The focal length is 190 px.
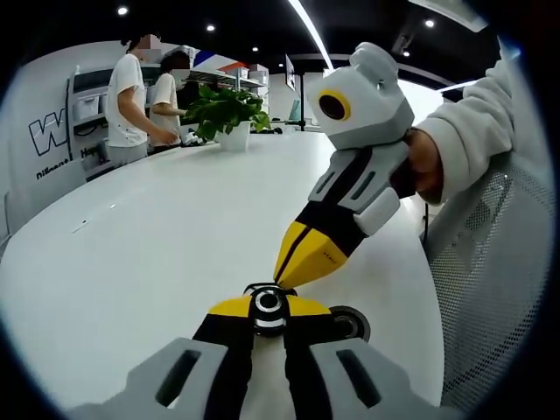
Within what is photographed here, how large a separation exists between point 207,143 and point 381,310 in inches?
47.33

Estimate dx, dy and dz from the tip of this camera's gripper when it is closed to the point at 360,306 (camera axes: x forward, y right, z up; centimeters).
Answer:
(1.7, 6.9, -2.1)

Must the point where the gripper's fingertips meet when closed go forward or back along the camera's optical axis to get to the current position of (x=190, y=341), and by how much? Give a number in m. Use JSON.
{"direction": "back", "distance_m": 0.063}

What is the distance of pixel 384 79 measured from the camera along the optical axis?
90 mm

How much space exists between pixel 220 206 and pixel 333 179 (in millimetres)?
201

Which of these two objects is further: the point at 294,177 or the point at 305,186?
the point at 294,177

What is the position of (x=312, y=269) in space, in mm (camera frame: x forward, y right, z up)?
(112, 24, -36)

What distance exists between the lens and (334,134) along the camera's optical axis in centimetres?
14.3

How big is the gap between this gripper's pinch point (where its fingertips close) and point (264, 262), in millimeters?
69

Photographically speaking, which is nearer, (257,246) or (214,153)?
(257,246)

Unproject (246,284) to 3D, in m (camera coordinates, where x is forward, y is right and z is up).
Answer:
(0.157, -0.027, -0.064)

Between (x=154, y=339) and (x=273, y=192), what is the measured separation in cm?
29.4

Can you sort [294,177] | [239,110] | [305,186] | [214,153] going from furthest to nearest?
[214,153] → [239,110] → [294,177] → [305,186]

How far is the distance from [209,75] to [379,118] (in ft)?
11.090

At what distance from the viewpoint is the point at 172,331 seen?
4.22 inches

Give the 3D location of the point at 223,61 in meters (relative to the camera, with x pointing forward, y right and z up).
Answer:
(2.937, -1.157, 3.366)

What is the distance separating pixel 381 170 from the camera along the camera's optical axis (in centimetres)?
10.6

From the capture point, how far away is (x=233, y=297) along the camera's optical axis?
14.4cm

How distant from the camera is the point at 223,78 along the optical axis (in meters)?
2.613

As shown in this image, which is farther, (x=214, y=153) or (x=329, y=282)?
(x=214, y=153)

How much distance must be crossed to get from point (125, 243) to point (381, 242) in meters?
0.349

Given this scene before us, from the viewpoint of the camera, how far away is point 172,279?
0.155 metres

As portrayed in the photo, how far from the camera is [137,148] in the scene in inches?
30.39

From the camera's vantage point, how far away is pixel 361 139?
12.6cm

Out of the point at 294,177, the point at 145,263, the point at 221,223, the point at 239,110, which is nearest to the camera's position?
the point at 145,263

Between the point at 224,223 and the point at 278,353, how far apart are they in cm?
18.4

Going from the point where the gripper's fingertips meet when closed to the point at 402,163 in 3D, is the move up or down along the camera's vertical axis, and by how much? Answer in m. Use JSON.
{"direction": "up", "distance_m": 0.092}
